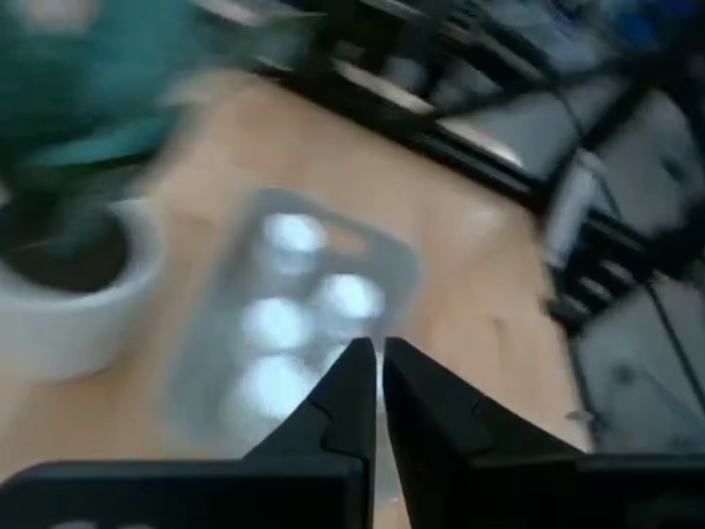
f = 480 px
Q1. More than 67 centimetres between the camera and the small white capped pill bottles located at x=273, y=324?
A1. No

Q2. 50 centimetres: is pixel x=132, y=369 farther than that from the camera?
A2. No

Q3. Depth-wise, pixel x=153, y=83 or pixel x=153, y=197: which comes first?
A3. pixel x=153, y=83

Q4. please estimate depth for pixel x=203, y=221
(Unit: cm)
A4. 40.2

